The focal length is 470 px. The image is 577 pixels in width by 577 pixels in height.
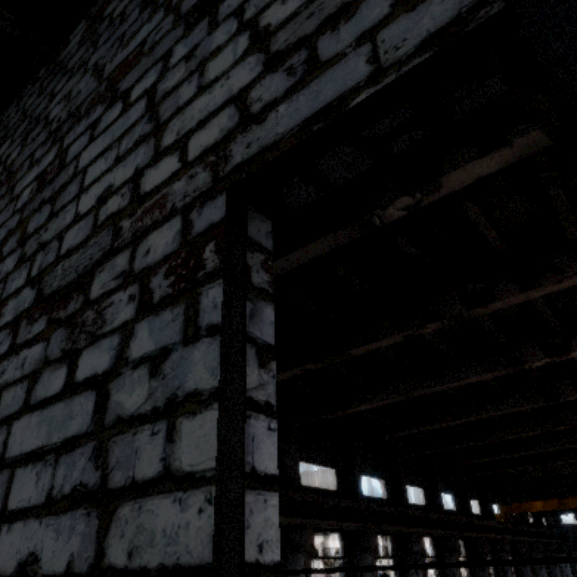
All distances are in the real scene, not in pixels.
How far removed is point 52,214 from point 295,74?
226 centimetres

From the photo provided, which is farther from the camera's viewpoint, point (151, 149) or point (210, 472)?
point (151, 149)

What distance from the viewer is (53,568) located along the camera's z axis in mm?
1763

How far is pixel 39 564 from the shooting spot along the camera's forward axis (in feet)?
6.02

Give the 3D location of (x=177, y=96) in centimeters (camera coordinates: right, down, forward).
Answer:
(-65, -111, 278)

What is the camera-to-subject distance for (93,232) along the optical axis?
280 centimetres

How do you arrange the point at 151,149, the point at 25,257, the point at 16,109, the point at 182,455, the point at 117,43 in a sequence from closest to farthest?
the point at 182,455 → the point at 151,149 → the point at 25,257 → the point at 117,43 → the point at 16,109

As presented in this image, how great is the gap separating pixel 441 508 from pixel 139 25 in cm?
2869

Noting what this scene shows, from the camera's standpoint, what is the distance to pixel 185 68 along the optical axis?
287 cm

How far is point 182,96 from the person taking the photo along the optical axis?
2.73 metres

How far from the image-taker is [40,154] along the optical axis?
14.2 ft

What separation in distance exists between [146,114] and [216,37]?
63 cm

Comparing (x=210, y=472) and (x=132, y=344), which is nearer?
(x=210, y=472)

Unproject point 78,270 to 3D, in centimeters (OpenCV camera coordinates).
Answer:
(-121, -10, 272)

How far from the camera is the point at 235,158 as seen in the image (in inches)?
82.1

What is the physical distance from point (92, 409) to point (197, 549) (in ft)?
3.04

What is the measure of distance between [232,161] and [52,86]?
4.10 metres

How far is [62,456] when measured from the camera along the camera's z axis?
2.04 m

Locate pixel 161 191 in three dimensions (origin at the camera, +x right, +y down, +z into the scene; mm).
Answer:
(-652, -496, 2431)

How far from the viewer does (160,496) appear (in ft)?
5.07

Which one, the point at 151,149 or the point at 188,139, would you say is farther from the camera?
the point at 151,149

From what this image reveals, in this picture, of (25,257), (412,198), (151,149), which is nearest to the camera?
(151,149)

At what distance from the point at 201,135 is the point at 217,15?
0.98m
